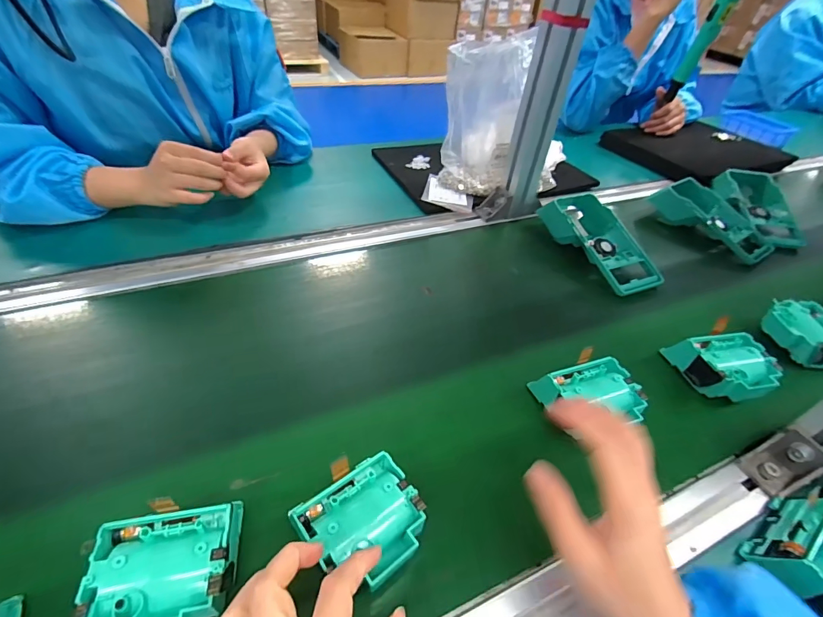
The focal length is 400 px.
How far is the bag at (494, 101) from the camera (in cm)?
61.8
